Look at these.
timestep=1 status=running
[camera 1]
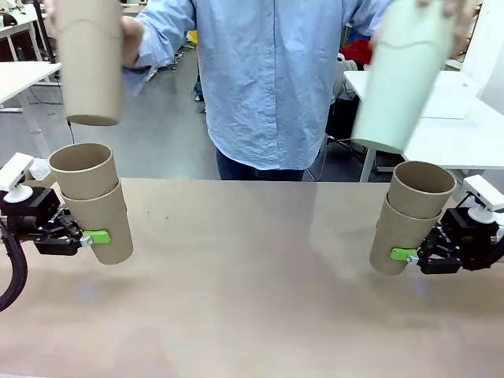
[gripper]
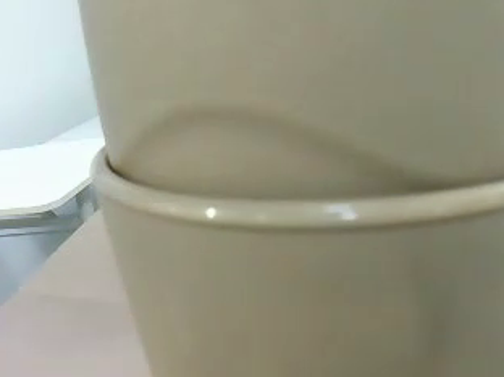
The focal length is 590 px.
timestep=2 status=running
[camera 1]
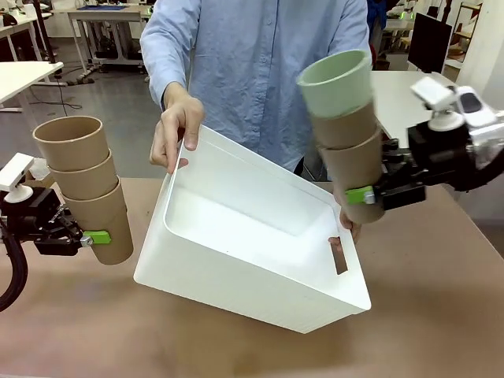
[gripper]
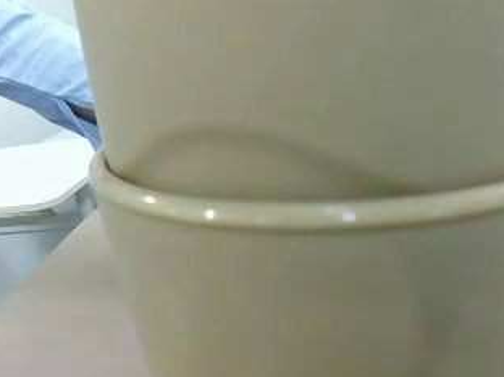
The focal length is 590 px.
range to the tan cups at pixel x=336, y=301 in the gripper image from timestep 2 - 2.4 in
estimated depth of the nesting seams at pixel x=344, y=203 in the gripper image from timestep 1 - 2.3 in
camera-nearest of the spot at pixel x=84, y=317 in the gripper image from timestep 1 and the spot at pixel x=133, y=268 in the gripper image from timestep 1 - The spot at pixel x=133, y=268 in the gripper image from timestep 1
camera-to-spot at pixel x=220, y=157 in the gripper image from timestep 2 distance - 2.4 in
